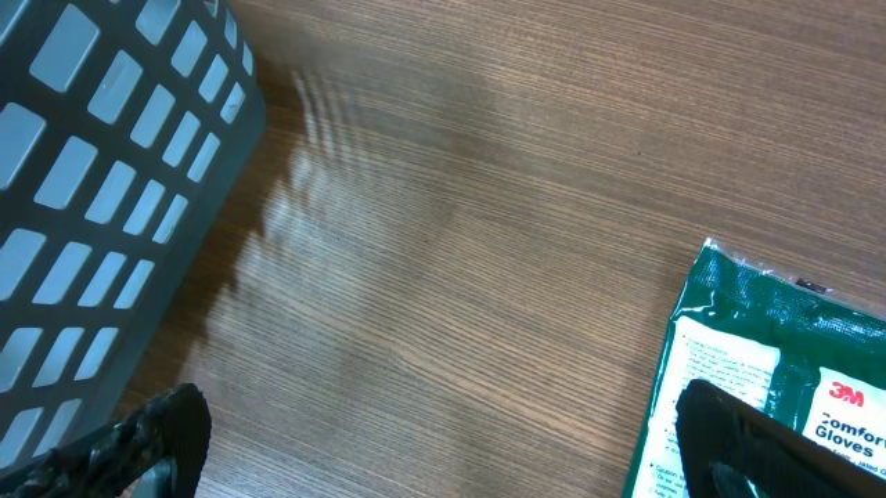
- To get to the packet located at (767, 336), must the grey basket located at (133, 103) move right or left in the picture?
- right
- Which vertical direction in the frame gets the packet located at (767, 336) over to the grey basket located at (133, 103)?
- up
